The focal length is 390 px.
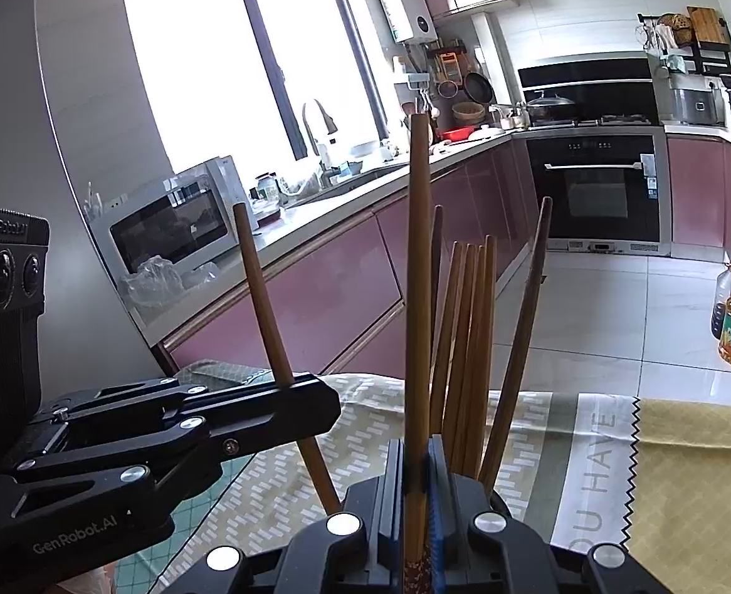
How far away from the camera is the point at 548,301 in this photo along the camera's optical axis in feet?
5.66

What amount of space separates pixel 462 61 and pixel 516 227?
130.7 cm

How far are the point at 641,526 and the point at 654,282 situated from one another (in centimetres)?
188.7

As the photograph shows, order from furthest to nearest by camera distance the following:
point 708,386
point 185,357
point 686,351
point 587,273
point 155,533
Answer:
point 587,273, point 686,351, point 708,386, point 185,357, point 155,533

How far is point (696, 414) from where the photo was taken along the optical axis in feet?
0.66

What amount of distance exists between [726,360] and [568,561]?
5.152ft

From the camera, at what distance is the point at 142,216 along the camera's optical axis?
0.79m

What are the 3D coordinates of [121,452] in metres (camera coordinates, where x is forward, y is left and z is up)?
(0.082, 0.067, -0.037)

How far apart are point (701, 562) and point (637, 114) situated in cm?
243.5

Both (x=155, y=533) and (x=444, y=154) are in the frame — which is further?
(x=444, y=154)

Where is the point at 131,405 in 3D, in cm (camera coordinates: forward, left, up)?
(12.0, 8.8, -3.6)

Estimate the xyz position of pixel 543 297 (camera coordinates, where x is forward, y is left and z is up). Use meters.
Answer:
(1.764, -0.875, 0.017)

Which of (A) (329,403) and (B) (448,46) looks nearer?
(A) (329,403)

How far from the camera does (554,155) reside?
1.88m

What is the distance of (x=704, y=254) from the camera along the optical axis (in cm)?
152.6

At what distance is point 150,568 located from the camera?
0.826 ft

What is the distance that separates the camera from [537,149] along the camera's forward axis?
6.313ft

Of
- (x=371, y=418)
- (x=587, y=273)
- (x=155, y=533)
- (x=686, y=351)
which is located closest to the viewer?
(x=155, y=533)

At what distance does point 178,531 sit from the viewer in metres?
0.29

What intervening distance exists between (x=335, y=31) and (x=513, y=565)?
2492 millimetres

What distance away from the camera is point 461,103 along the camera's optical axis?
2.37m

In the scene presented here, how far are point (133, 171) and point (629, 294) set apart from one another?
2.11 m

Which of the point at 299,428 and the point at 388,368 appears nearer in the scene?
the point at 299,428
